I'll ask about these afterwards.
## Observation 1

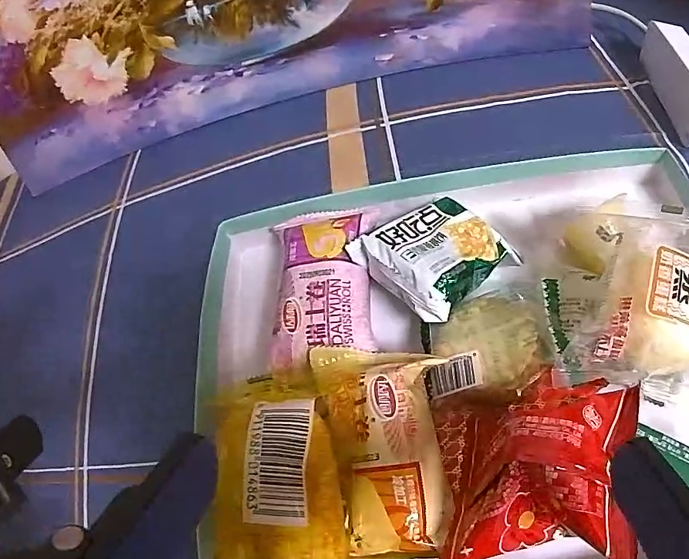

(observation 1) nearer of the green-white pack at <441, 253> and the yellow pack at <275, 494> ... the yellow pack
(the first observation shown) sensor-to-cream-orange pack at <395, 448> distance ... 17.8 cm
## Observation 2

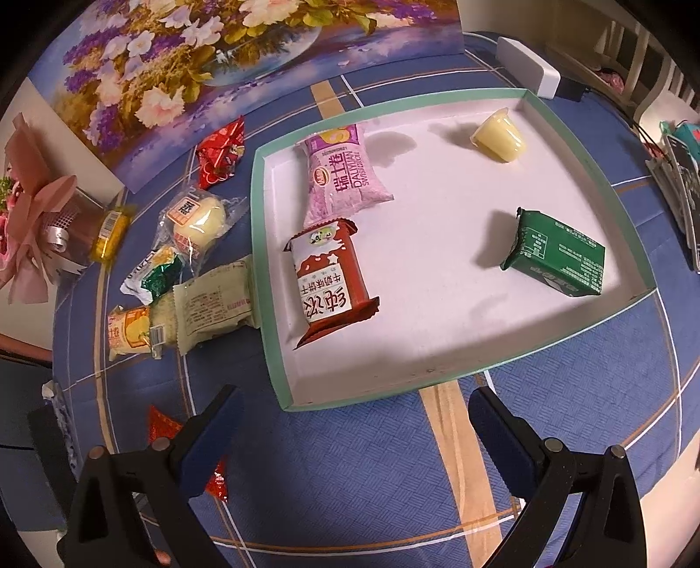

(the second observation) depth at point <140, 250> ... 27.4 cm
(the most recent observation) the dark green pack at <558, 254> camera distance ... 13.2 cm
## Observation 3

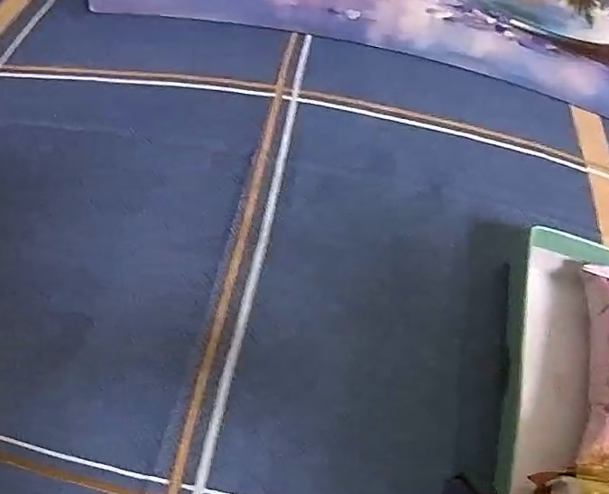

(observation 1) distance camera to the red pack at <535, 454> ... 13.7 cm
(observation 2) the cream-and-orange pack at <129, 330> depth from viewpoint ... 20.3 cm
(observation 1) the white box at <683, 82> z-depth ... 25.6 cm
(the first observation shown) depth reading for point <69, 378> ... 30.8 cm
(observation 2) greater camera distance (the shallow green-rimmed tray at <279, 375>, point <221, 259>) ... point <221, 259>
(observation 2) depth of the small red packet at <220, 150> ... 20.9 cm
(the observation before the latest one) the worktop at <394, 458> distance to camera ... 15.6 cm
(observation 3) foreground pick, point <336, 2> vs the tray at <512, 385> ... the tray at <512, 385>
